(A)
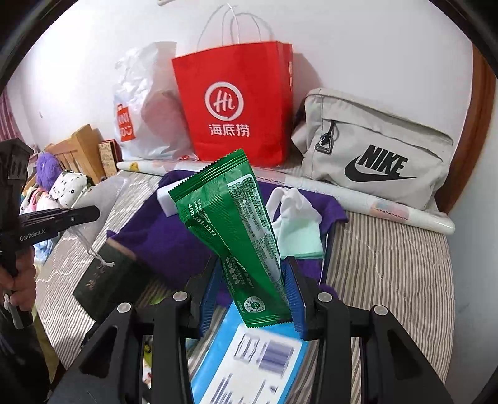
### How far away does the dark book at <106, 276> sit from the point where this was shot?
Around 19.4 cm.

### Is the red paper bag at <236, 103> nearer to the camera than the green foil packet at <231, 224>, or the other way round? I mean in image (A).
The green foil packet.

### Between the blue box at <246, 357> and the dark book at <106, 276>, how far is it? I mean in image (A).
Around 20.7 cm.

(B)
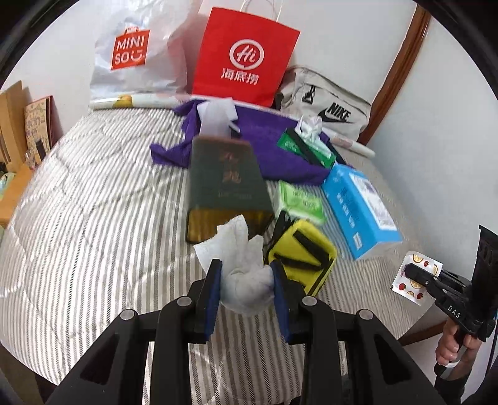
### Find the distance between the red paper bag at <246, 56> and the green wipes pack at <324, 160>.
Around 32.0 cm.

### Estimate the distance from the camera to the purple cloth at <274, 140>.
Around 38.5 cm.

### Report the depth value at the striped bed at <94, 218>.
Around 17.2 cm.

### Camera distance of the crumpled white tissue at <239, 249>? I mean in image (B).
Around 11.8 cm.

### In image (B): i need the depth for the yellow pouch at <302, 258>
Around 20.9 cm.

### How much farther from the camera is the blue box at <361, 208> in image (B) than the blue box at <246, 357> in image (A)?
10.2 cm.

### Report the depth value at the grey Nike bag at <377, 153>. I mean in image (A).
Around 26.8 cm.

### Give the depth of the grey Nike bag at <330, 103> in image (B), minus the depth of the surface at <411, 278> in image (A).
23.0 cm.

